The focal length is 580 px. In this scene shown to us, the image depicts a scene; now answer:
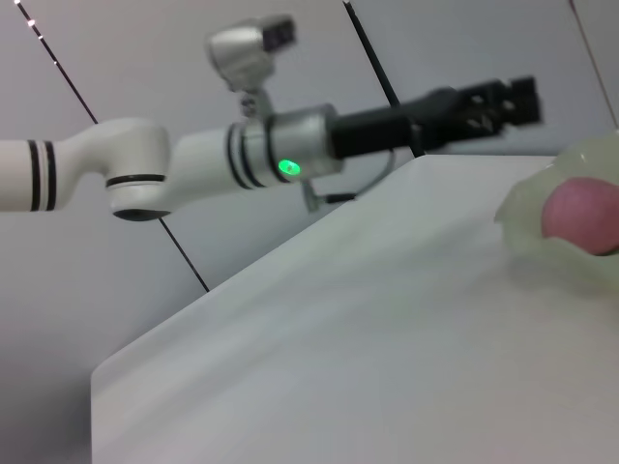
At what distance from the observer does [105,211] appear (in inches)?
31.81

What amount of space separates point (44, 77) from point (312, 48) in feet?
1.220

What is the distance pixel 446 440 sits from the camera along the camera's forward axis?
36.8cm

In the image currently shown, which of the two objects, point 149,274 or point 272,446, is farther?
point 149,274

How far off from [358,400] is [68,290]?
51.6cm

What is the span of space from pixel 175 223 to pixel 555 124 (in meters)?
0.522

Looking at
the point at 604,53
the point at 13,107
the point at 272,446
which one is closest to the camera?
the point at 272,446

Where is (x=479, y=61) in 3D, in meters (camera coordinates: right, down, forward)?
(0.197, -0.208, 0.711)

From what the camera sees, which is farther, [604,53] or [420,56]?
[420,56]

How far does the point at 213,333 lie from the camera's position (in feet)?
2.328

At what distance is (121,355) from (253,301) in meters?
0.212

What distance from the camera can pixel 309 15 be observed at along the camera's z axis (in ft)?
2.850

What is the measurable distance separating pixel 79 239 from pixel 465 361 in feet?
1.886

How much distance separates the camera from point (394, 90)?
3.048 ft

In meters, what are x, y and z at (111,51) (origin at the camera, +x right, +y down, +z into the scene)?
(-0.273, -0.244, 0.792)

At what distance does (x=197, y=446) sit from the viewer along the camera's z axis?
1.652 ft

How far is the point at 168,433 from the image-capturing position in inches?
21.54

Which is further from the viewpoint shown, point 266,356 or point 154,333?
point 154,333

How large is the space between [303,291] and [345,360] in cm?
19.1

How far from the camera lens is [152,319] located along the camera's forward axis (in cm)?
85.2

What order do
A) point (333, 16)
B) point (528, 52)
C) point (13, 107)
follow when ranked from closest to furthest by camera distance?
point (528, 52) < point (13, 107) < point (333, 16)

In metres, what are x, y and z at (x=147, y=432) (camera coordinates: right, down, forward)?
(-0.162, 0.192, 0.569)

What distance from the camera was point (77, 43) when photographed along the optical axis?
77.7 cm
